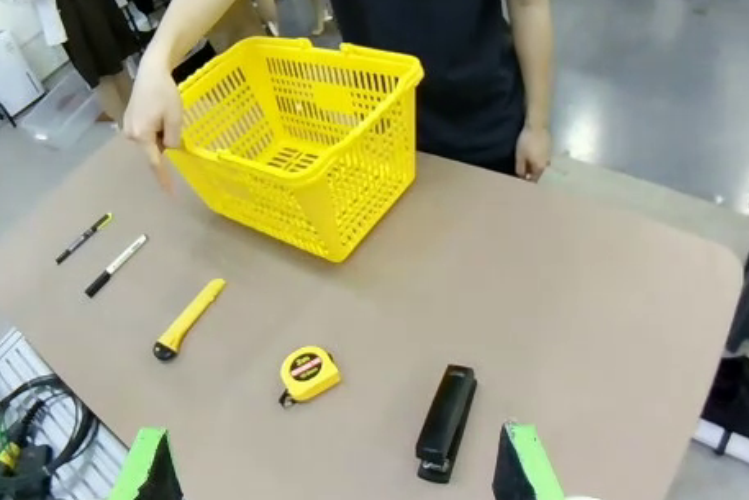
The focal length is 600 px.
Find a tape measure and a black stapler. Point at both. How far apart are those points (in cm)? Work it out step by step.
Tape measure: at (307, 371), depth ≈ 66.8 cm
Black stapler: at (438, 443), depth ≈ 54.2 cm
Offset in the image plane ≈ 13.7 cm
Depth offset = 66.8 - 54.2 = 12.6 cm
Total distance = sqrt(offset in the image plane^2 + depth offset^2) = sqrt(13.7^2 + 12.6^2) = 18.6 cm
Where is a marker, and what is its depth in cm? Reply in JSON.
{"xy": [107, 272], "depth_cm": 90.7}
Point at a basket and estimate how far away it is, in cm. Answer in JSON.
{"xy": [292, 131], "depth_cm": 98.4}
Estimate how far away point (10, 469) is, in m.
0.86
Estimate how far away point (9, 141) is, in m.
3.47
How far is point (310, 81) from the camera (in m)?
0.88
